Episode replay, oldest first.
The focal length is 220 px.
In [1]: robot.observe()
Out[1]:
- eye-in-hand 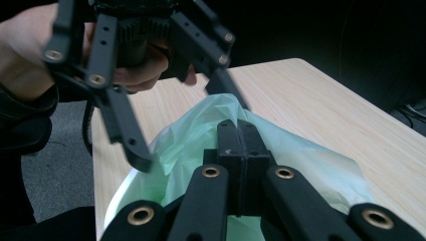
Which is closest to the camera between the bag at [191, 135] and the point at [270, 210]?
point at [270, 210]
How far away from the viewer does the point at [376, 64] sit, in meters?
1.38
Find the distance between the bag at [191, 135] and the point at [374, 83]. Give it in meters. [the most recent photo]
1.72
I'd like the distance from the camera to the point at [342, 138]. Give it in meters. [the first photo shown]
0.42
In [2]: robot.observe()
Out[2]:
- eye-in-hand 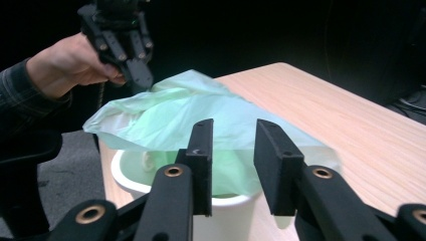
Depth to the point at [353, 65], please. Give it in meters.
1.48
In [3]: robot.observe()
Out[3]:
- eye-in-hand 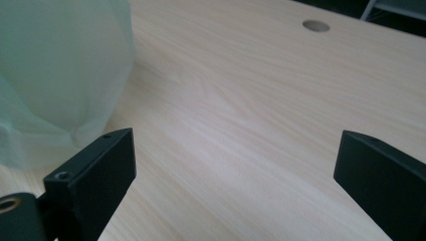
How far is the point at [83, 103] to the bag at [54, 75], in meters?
0.03
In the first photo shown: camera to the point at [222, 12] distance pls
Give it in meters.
1.06
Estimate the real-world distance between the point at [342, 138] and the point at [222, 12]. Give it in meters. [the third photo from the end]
0.88
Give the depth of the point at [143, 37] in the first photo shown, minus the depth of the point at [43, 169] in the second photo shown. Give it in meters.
-1.14
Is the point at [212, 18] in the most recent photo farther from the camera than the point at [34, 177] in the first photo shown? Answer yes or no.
No
